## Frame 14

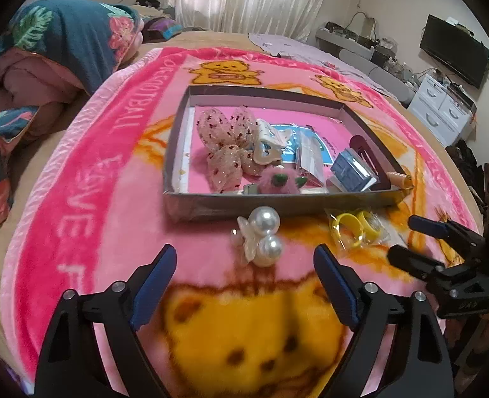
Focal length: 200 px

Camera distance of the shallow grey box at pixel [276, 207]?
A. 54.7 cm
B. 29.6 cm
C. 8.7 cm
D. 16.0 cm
D
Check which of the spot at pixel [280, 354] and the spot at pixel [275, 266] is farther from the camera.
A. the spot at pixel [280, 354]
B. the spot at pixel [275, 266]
B
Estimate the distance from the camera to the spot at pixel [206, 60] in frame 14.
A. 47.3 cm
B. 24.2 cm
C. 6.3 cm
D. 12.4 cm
A
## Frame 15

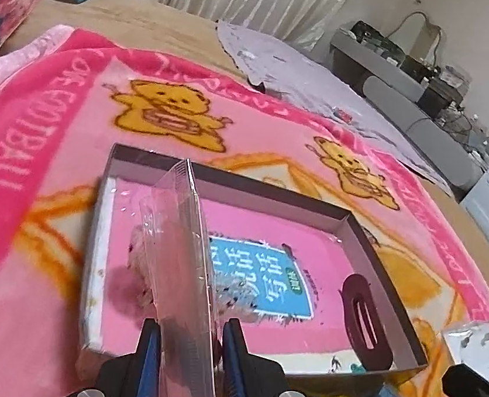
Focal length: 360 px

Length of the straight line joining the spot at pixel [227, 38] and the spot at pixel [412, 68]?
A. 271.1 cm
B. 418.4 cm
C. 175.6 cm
C
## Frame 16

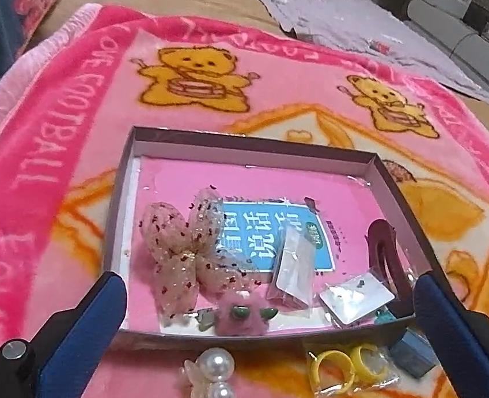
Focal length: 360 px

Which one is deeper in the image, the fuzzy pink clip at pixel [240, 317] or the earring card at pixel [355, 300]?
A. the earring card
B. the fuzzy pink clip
A
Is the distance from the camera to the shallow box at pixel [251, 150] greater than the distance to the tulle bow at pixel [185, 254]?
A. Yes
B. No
A
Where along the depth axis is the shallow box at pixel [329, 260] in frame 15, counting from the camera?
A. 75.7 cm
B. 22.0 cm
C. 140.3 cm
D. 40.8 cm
D
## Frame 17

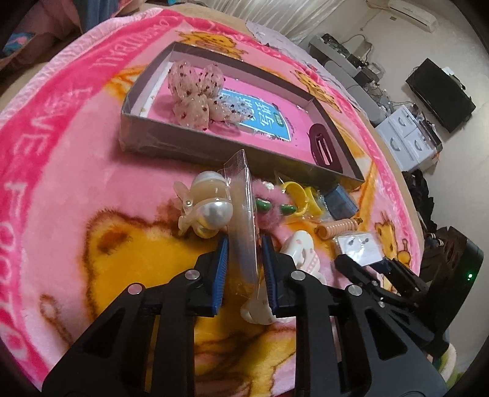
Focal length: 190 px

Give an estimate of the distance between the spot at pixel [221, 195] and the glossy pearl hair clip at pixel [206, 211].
1.3 cm.
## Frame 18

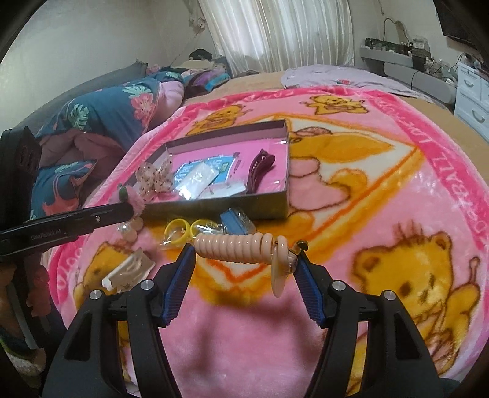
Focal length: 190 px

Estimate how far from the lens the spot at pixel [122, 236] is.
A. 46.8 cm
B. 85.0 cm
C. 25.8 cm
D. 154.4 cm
C
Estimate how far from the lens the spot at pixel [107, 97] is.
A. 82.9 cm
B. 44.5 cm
B
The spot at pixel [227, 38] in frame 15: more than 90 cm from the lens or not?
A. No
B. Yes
B
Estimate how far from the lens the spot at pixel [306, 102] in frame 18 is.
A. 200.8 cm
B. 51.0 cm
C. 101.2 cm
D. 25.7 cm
B
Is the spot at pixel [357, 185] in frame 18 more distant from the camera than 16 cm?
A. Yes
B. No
A
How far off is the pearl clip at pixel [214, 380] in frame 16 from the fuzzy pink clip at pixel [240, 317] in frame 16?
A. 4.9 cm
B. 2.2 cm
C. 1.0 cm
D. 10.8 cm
A
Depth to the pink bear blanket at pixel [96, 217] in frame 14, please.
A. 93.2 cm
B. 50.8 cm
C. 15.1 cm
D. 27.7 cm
C
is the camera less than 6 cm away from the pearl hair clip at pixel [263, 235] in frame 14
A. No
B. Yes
A
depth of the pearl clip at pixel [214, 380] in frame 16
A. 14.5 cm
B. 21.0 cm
B
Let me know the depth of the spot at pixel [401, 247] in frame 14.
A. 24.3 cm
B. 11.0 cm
B
